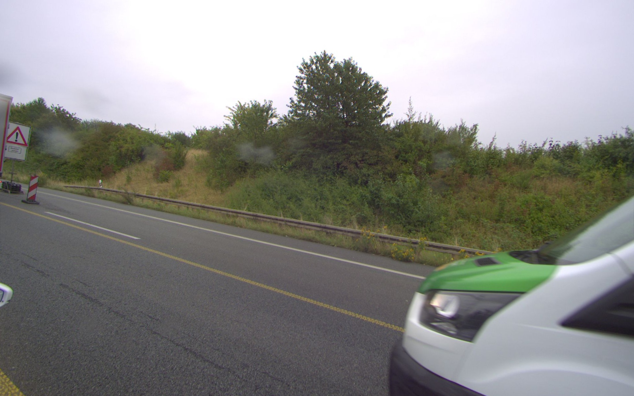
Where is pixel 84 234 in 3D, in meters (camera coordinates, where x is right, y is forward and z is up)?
(-6.00, 8.35, -0.69)

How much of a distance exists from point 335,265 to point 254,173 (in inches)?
757

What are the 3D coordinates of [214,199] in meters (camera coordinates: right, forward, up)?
(-7.77, 24.26, 0.51)

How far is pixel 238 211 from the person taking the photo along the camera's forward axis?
55.8 ft

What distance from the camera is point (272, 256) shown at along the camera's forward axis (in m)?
8.83

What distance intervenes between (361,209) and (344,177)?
368 centimetres

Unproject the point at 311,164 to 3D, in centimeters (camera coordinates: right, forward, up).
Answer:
(-46, 2287, 287)

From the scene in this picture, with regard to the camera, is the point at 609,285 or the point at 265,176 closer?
the point at 609,285

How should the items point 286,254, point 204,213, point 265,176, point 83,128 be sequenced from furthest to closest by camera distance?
point 83,128
point 265,176
point 204,213
point 286,254

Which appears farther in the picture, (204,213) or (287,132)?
(287,132)

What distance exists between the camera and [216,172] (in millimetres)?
28530

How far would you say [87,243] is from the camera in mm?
7390

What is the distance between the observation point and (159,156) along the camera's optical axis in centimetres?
3208

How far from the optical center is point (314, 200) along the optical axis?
19.7 meters

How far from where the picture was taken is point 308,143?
80.7ft

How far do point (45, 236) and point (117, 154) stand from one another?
3225 centimetres

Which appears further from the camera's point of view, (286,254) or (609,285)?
(286,254)

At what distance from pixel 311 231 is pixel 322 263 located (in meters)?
6.48

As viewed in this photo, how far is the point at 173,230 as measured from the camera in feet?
38.3

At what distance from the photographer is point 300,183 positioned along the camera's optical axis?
20.0 metres

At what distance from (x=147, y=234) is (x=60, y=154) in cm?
3871

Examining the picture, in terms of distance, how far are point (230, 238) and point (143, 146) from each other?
3061cm

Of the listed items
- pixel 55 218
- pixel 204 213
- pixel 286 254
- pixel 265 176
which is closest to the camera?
pixel 286 254
